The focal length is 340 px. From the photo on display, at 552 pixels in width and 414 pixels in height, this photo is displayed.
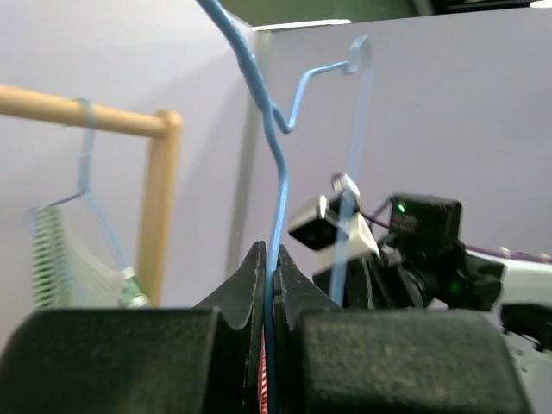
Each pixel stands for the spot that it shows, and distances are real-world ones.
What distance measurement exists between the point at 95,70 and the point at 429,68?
67.3cm

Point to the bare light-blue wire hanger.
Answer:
[281,199]

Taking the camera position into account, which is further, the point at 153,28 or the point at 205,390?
the point at 153,28

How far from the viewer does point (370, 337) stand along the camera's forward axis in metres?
0.033

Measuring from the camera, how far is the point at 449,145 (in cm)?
65.9

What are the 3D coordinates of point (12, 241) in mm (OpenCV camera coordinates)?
(-493, 58, 619)

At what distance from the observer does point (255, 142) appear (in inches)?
40.71

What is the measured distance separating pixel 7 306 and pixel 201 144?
0.563 meters

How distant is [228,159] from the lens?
3.401 feet

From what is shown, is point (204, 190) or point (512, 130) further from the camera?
point (204, 190)

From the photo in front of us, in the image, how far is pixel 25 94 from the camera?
329 millimetres

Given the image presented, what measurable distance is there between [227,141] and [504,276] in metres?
0.816

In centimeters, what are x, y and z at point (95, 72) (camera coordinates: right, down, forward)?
(-36.4, -27.4, 66.5)

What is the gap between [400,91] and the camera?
2.351ft

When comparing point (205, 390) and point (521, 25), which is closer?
point (205, 390)

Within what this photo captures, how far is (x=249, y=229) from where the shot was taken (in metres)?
1.057

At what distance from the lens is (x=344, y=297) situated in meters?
0.287

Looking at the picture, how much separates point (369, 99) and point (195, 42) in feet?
1.497
